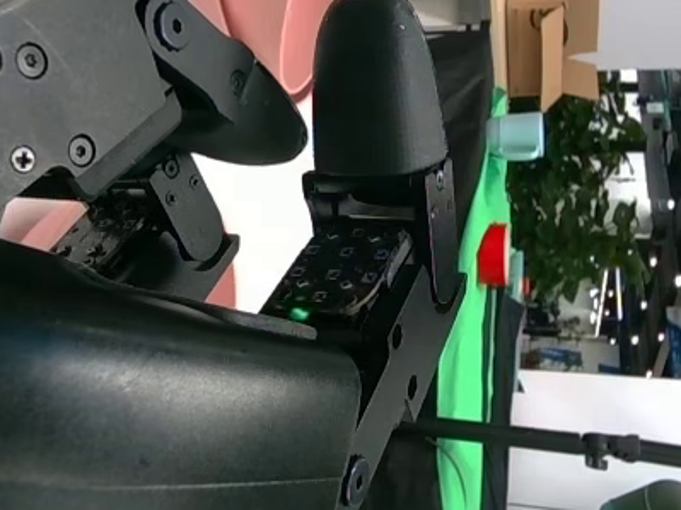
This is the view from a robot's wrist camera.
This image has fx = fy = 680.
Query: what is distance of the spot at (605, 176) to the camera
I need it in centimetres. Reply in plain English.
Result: The spot at (605, 176) has a depth from the camera of 358.6 cm.
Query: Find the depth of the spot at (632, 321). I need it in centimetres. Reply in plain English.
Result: The camera is separated from the spot at (632, 321) by 497.6 cm.
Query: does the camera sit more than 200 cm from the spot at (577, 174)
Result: Yep
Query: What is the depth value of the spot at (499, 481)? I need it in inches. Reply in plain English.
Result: The distance between the lens and the spot at (499, 481) is 56.1 in.
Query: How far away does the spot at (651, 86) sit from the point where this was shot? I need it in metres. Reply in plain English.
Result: Seen from the camera, the spot at (651, 86) lies at a depth of 4.653 m.
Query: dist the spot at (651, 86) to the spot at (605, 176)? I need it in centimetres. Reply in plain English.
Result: The straight-line distance between the spot at (651, 86) and the spot at (605, 176) is 154.4 cm.
